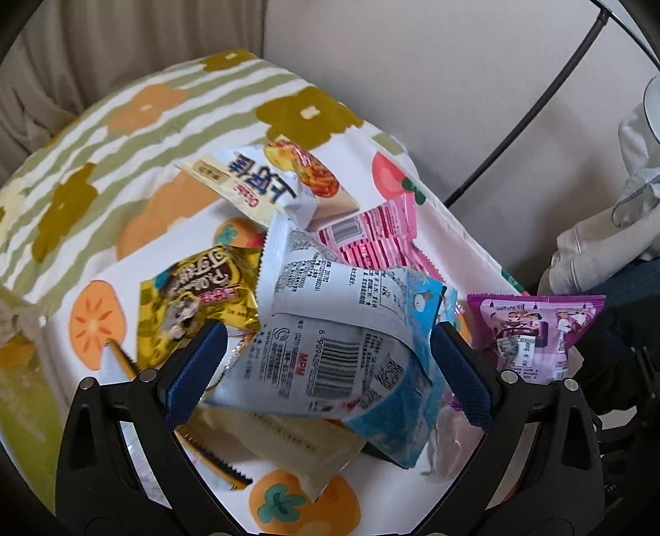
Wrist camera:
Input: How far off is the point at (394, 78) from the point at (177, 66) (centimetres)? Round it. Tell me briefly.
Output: Around 86 centimeters.
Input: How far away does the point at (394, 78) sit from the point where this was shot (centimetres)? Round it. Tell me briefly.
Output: 62 centimeters or so.
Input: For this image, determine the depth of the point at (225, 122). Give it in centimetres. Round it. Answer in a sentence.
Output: The point at (225, 122) sits about 56 centimeters away.
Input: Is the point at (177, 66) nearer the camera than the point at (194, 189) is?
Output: no
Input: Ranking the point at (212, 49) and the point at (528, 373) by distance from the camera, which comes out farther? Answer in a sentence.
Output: The more distant is the point at (212, 49).
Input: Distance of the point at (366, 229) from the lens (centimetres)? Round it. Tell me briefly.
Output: About 18 centimeters from the camera.
